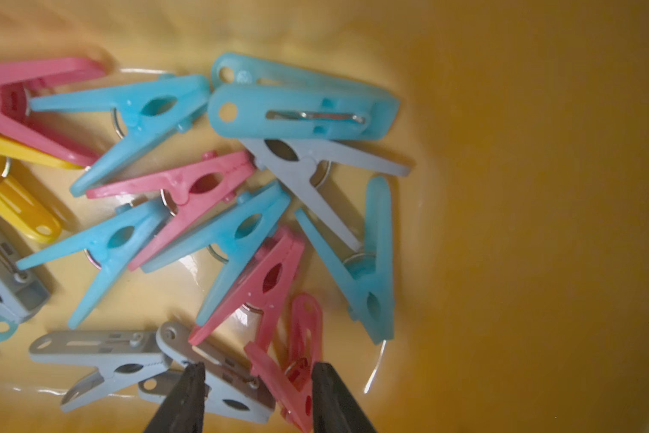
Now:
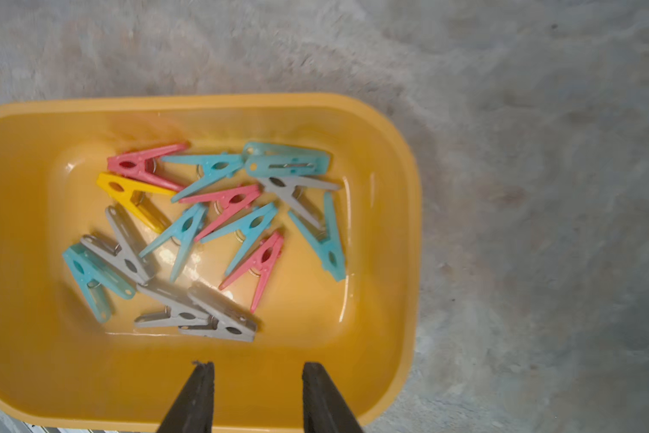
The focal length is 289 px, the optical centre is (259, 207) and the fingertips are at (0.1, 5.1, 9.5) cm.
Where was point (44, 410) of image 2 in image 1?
out of view
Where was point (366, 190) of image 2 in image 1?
[456, 179]
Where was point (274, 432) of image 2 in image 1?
out of view
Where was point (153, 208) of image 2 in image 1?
[36, 185]
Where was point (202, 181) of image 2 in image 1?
[128, 145]
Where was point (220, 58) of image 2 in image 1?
out of view
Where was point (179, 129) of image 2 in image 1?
[60, 7]
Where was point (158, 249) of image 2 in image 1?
[56, 264]
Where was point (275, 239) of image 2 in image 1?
[287, 248]
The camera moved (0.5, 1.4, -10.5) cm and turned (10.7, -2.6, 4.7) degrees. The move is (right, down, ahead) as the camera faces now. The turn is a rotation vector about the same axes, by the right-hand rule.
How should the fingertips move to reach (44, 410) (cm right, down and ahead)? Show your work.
Same point in image 1: out of view, so can't triangulate
Depth by eye ≈ 16.6 cm
Right of the camera ≈ -12.4 cm
Down from the camera ≈ 10.9 cm
From the fingertips = (right, down, depth) − fingertips = (-12.4, 10.9, 16.6) − (0.1, 5.1, 9.5) = (-12.5, 5.8, 7.1) cm
Would the fingertips close on that exact spot? no
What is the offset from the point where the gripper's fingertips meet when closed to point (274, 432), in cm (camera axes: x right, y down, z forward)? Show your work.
Same point in image 1: out of view, so can't triangulate
Depth by eye ≈ 15.2 cm
Right of the camera ≈ 0.8 cm
Down from the camera ≈ 11.0 cm
From the fingertips = (right, down, depth) − fingertips = (0.8, 11.0, 15.2) − (0.1, 5.1, 9.5) = (0.7, 5.9, 5.7) cm
Would the fingertips close on that exact spot? no
